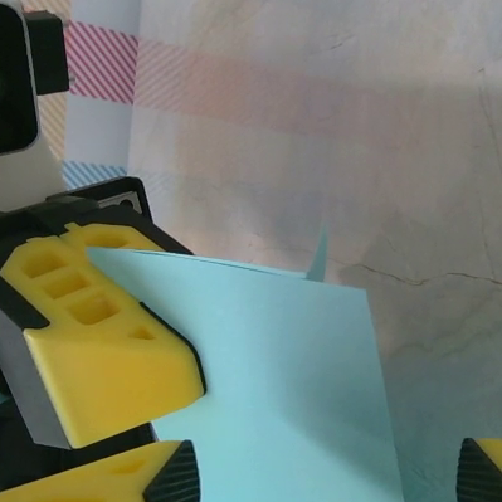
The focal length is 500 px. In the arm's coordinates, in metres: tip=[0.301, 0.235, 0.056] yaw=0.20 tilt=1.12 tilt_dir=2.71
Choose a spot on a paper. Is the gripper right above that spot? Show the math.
Paper: at (288, 414)
Spot straight below the gripper: (369, 457)
Error right in the picture ~ -0.017 m
Error up in the picture ~ 0.007 m
Picture right, in the arm's axes = (cos(yaw), sin(yaw)) = (cos(0.20), sin(0.20)) = (0.980, 0.199)
Picture up, in the arm's axes = (-sin(yaw), cos(yaw)) = (-0.199, 0.980)
Move = error right * picture right + error up * picture up = -0.017 * (0.980, 0.199) + 0.007 * (-0.199, 0.980) = (-0.018, 0.003) m
Target = tip + move = (0.301, 0.235) + (-0.018, 0.003) = (0.283, 0.238) m
Distance to move = sqrt((-0.018)**2 + 0.003**2) = 0.018 m
Lined up (within 0.02 m)? 0.018 < 0.02, so yes
